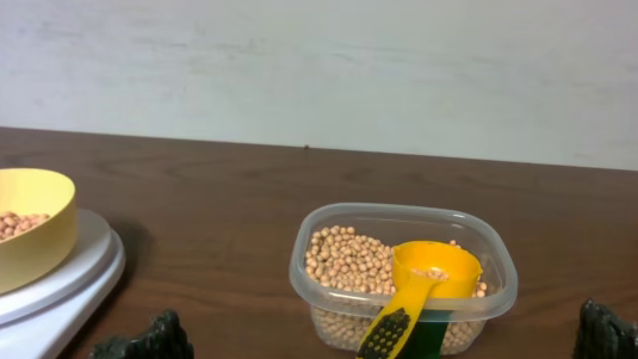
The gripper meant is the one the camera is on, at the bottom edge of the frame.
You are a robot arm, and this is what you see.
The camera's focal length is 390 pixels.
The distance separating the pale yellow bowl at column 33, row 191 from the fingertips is 35.0cm.
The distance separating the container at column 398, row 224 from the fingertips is 23.8cm.
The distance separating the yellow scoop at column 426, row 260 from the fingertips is 22.0cm.
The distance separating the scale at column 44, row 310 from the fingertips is 28.7cm.
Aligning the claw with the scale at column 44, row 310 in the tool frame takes 22.9cm left and 10.1cm down.
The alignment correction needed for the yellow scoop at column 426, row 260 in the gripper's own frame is 4.1cm right and 9.3cm down.
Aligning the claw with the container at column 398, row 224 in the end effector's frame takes 2.0cm right and 7.5cm down.
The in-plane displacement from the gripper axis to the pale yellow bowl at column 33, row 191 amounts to 27.4cm left and 4.1cm down.
